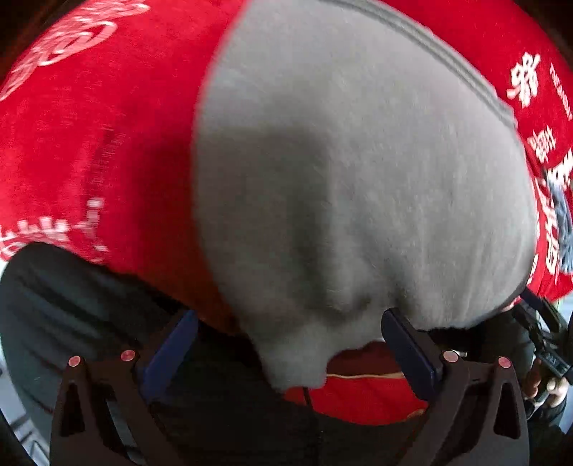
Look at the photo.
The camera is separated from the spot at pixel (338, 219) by 10 cm.
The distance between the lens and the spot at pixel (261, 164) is 10 cm.
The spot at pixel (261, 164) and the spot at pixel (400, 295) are 10 cm apart.
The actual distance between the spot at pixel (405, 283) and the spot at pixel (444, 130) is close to 11 cm.
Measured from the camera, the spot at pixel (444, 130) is 11 cm away.
